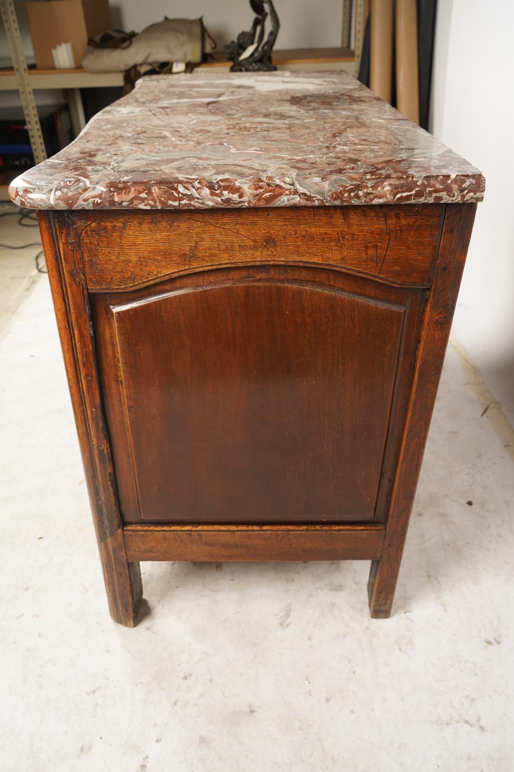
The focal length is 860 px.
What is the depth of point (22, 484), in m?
1.85
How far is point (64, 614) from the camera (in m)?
1.53
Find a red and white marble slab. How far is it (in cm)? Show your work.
Pixel: (248, 150)
Edges: (13, 181), (472, 166)
Span in pixels = √((472 − 13)² + (181 − 166)²) = 459 px
Physical span ≈ 63.5 cm
Distance = focal length × physical span / span in pixels = 860 × 63.5 / 459 = 119.0 cm
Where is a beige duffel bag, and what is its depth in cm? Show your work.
Pixel: (151, 46)
Edges: (82, 60), (208, 34)
Span in pixels = √((208 − 82)² + (60 − 34)²) = 129 px
Physical span ≈ 45.7 cm
Distance = focal length × physical span / span in pixels = 860 × 45.7 / 129 = 304.7 cm
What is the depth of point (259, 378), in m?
1.24
